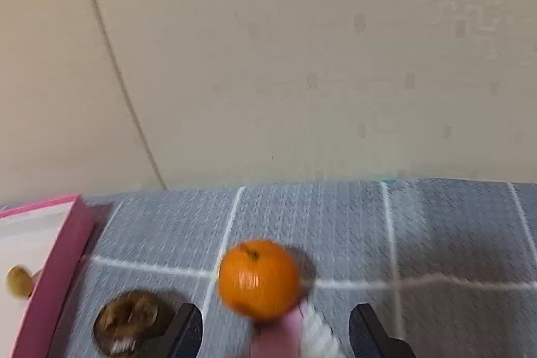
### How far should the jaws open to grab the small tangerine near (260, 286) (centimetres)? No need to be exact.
Roughly 4 centimetres.

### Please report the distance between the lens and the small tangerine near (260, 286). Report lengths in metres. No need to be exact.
Roughly 0.14 metres.

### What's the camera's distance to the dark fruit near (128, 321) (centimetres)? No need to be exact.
Roughly 14 centimetres.

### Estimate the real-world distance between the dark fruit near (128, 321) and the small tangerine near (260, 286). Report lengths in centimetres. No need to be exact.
Roughly 7 centimetres.

